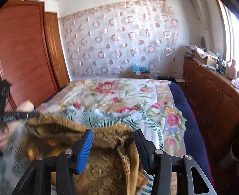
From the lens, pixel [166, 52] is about 63.7 inches away.
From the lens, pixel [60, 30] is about 65.8 inches away.
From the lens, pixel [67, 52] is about 76.5 inches away.
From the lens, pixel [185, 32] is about 52.1 inches away.
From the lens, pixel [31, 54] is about 30.7 inches away.
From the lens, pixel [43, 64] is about 39.3 inches away.
